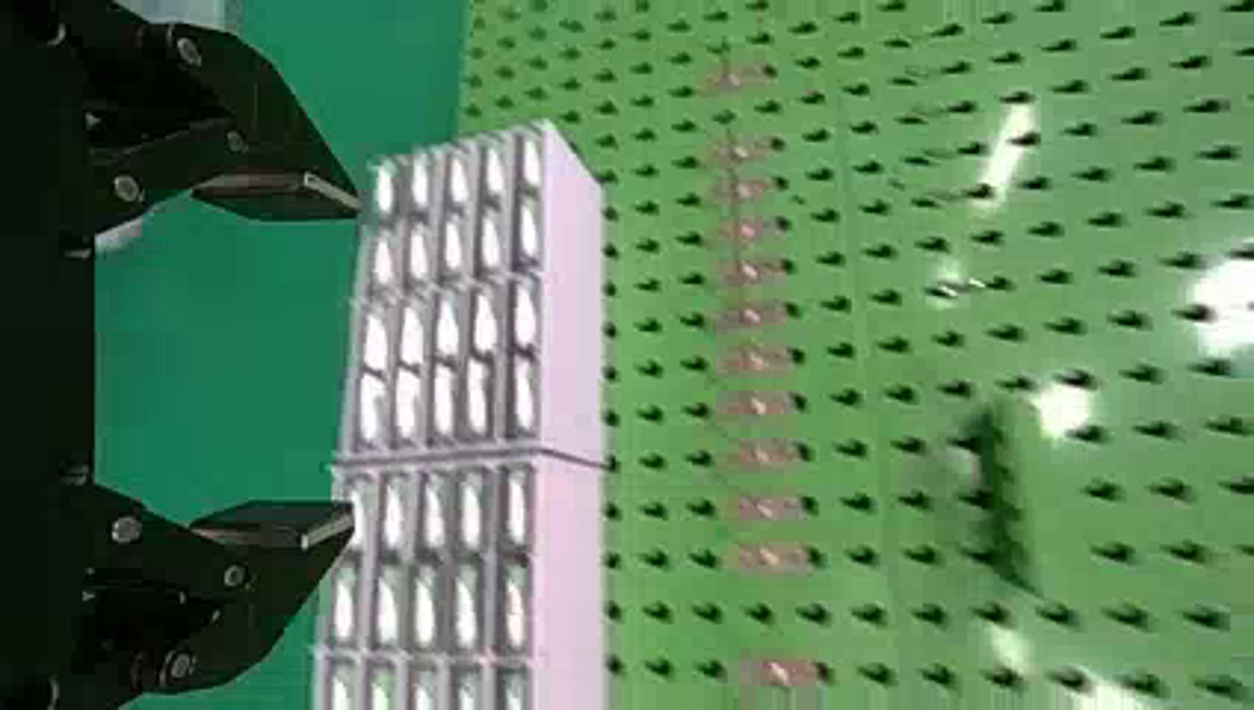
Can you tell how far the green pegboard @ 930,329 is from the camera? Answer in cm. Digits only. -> 62.3
